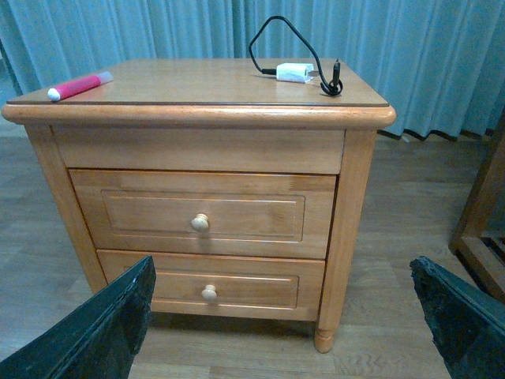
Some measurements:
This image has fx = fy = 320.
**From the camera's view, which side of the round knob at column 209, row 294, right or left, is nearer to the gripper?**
right

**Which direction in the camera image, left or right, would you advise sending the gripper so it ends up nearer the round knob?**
left

